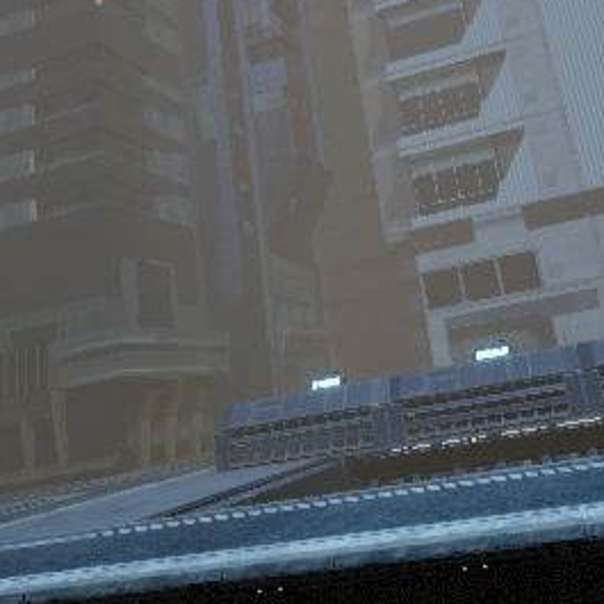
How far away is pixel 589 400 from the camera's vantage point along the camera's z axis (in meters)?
21.0

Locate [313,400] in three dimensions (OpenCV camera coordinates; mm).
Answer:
(520, 2934, 25012)

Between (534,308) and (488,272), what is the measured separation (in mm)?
3783

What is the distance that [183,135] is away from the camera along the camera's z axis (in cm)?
4817

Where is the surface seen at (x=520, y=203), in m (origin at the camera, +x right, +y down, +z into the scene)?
(14.52, -6.52, 46.57)

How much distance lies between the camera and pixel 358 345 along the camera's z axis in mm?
66536

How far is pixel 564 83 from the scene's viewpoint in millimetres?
46220

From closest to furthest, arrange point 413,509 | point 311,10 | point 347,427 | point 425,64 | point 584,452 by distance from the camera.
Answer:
point 413,509
point 584,452
point 347,427
point 425,64
point 311,10

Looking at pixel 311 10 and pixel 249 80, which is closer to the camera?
pixel 249 80

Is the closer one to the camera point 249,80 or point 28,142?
point 28,142

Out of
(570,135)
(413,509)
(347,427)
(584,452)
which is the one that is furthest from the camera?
(570,135)

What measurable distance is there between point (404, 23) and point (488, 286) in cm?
2086

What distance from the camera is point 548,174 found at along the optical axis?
46.4 metres

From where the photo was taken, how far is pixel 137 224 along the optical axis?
42.2 m

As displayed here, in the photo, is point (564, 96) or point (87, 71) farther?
point (564, 96)

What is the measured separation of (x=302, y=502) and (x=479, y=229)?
37.8 metres

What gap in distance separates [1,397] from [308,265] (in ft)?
74.2

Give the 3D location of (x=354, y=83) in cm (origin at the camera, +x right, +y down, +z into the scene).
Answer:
(523, -2188, 6988)

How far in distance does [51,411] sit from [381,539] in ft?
109

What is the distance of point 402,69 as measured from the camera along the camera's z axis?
168 ft

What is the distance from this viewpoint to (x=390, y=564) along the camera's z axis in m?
8.25

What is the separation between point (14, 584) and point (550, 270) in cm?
4101

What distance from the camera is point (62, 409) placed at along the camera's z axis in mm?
38882
